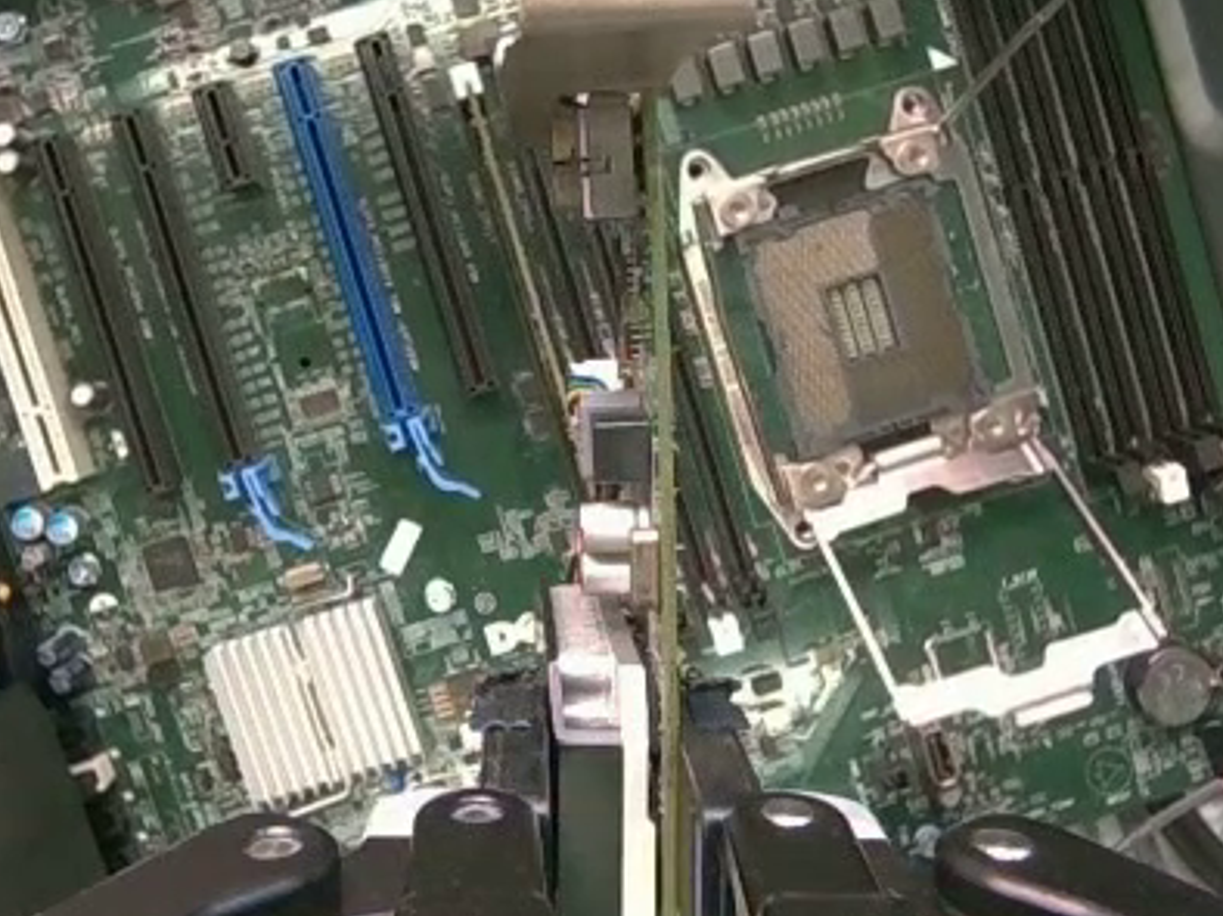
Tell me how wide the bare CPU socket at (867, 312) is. 7.6 cm
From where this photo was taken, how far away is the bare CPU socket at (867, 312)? 30.4 cm
